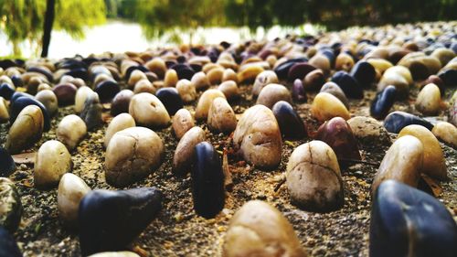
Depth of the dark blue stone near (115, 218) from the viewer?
Looks like 27.7 cm.
